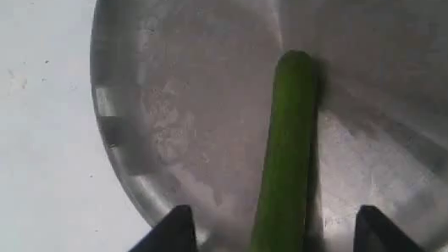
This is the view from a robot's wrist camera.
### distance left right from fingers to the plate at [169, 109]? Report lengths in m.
0.065 m left

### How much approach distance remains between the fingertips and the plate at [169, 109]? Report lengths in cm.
15.0 cm

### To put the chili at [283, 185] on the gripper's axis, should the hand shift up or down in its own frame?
Down

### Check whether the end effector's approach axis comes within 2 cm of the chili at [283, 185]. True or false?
False

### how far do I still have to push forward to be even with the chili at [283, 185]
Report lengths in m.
0.083 m

